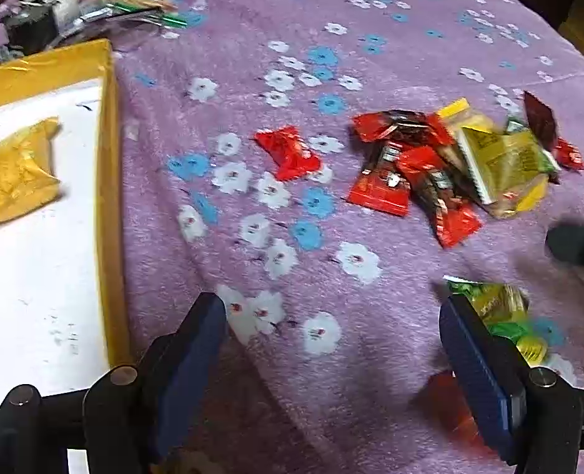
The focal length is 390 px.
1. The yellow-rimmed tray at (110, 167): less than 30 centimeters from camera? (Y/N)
Y
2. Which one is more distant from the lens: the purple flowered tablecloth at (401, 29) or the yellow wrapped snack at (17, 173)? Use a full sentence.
Of the purple flowered tablecloth at (401, 29) and the yellow wrapped snack at (17, 173), the camera is farther from the purple flowered tablecloth.
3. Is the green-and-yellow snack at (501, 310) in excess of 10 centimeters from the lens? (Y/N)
Y
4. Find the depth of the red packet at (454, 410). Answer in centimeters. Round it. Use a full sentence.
The red packet at (454, 410) appears at a camera distance of 16 centimeters.
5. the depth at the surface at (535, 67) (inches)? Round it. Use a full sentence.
The surface at (535, 67) sits 14 inches from the camera.
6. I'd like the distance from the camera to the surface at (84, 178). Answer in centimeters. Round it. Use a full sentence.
From the lens, the surface at (84, 178) is about 22 centimeters away.
